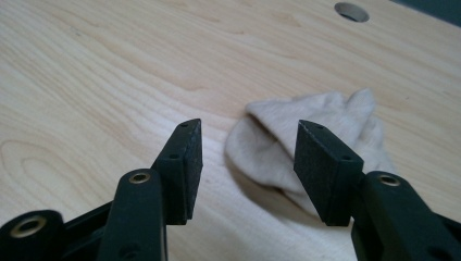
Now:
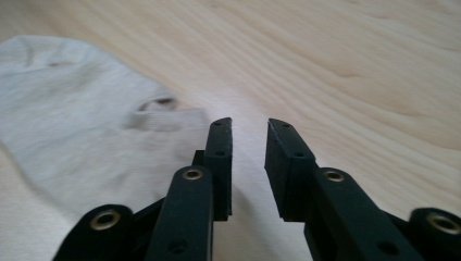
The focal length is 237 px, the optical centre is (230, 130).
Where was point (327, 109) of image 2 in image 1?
[167, 121]
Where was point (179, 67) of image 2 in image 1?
[28, 97]
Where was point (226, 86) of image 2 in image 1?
[73, 111]
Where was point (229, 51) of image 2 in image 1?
[84, 77]
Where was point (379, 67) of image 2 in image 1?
[225, 79]
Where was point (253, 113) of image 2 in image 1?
[94, 133]
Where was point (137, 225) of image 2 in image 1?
on the gripper
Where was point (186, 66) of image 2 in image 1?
[35, 96]
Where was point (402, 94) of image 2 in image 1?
[240, 100]
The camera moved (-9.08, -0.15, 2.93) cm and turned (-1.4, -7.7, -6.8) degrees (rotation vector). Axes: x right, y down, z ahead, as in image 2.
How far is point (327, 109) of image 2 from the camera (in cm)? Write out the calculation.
In image 1: (167, 121)
Lens distortion: small
With the camera's turn undone = (167, 121) rotated by (1.4, 7.7, 6.8) degrees = (202, 110)
Disparity in x = 202 - 327 = -125 px
Pixels from centre = 202 - 230 = -28 px
Depth = (focal length * move right - pixels from centre * move ahead) / disparity = (237 * (-9.08) - (-28) * 2.93) / (-125) = (-2151.96 - (-82.04)) / (-125) = -2069.92 / (-125) = 16.6 cm
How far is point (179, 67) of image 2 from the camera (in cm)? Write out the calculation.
In image 1: (28, 97)
Lens distortion: small
With the camera's turn undone = (28, 97) rotated by (1.4, 7.7, 6.8) degrees = (82, 75)
Disparity in x = 82 - 179 = -97 px
Pixels from centre = 82 - 230 = -148 px
Depth = (focal length * move right - pixels from centre * move ahead) / disparity = (237 * (-9.08) - (-148) * 2.93) / (-97) = (-2151.96 - (-433.64)) / (-97) = -1718.32 / (-97) = 17.7 cm
